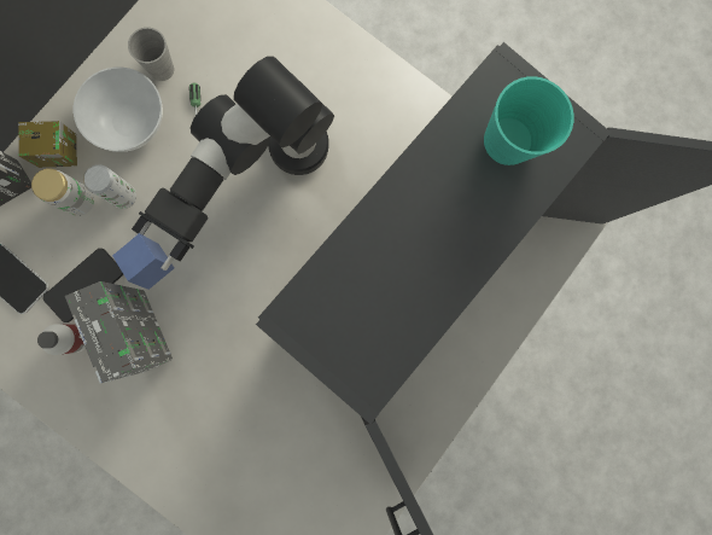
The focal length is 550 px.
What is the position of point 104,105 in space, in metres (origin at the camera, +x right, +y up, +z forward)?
(-0.510, 0.328, 1.103)

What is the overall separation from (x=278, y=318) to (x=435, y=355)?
0.535 metres

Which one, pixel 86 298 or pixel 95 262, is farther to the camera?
pixel 95 262

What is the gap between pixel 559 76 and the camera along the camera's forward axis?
6.474 ft

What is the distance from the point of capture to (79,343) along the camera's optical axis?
3.343ft

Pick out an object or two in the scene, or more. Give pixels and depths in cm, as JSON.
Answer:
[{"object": "box", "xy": [47, 144], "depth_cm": 102.5}, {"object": "jar", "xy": [62, 192], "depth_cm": 96.6}, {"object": "phone", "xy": [81, 278], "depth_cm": 106.9}]

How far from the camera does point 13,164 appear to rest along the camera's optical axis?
41.53 inches

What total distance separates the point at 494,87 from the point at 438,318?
304 millimetres

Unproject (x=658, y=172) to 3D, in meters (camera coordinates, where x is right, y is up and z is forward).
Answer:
(0.445, 0.140, 0.810)

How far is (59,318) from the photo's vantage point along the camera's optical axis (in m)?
1.059

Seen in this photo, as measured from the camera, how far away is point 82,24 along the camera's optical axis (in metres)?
1.557

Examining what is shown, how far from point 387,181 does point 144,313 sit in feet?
1.915

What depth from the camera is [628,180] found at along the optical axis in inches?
33.98

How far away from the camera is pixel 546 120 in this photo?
658mm

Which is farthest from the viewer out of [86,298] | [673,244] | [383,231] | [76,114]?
[673,244]

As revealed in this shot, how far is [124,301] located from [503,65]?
2.325 feet

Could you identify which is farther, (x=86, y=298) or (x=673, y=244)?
(x=673, y=244)

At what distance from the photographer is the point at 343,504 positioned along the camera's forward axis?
106.4cm
